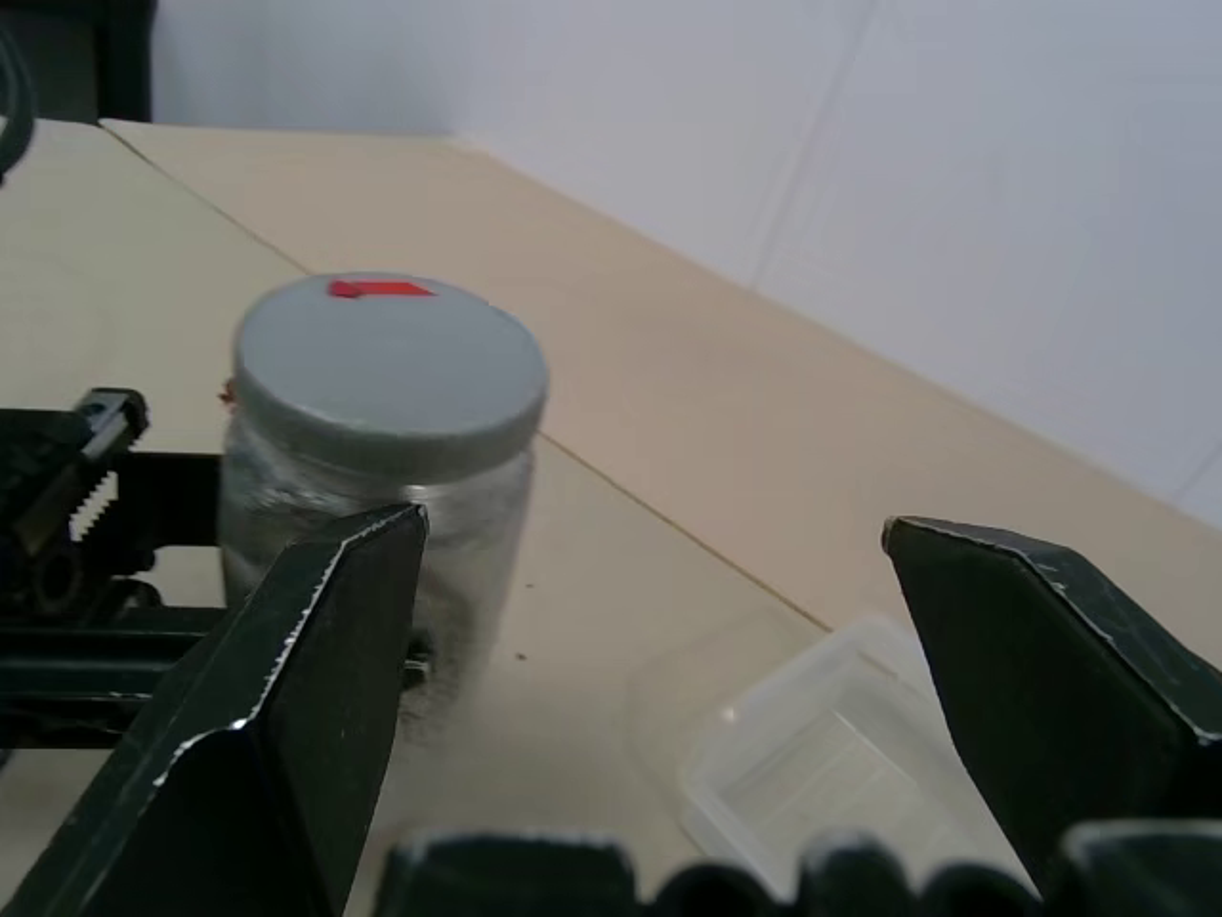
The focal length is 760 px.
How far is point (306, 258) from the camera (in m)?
0.48
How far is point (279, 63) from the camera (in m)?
0.90
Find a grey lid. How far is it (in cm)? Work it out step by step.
Location: (371, 377)
Endpoints: (237, 337), (541, 410)
Size in the image = √((541 - 237)² + (410 - 337)²) = 313 px
Physical size ≈ 5.0 cm
Depth = focal length × physical size / size in the image = 760 × 5.0 / 313 = 12.1 cm
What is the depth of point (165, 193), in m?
0.52
